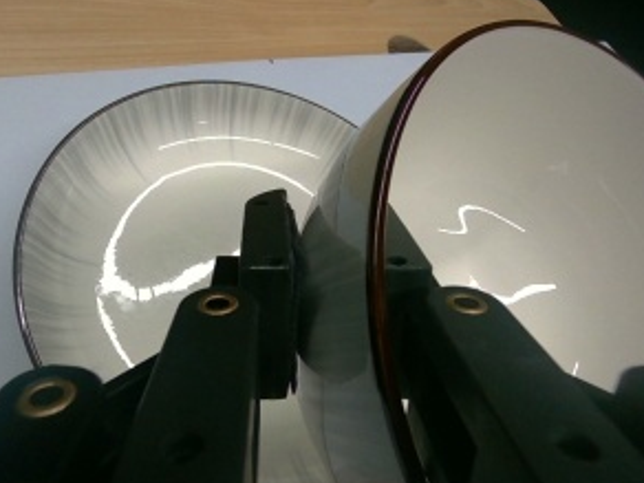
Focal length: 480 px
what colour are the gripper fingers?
Black, maybe very dark green

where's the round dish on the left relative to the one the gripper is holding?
It's resting on the white surface, to the left of and below the held one.

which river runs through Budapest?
The Danube runs through Budapest.

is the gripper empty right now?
No, its fingers are closed on the rim of a dish.

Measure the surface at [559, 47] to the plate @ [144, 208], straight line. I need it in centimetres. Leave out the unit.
16.0

